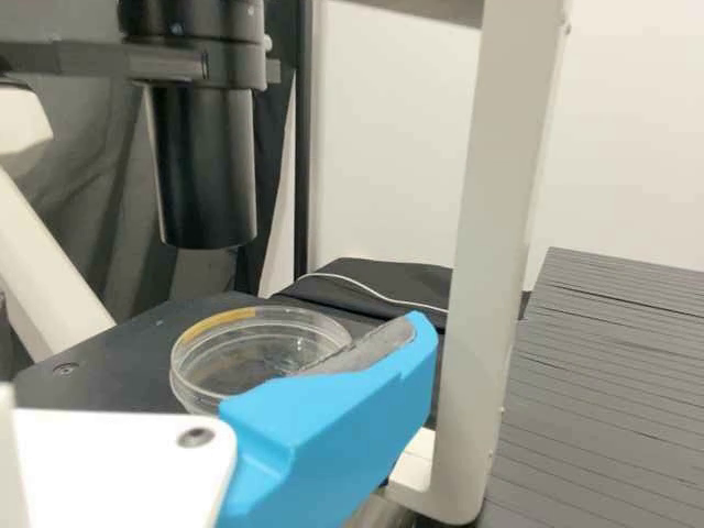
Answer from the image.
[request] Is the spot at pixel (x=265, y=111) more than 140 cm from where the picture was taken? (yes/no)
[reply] no
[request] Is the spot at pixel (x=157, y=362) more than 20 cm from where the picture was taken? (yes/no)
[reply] yes
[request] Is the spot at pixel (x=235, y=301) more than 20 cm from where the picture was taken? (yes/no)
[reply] yes
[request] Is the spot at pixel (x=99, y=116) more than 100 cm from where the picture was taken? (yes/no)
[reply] no
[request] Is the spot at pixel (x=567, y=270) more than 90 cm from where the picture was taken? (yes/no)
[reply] no
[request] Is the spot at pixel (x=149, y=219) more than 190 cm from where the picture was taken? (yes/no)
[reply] no
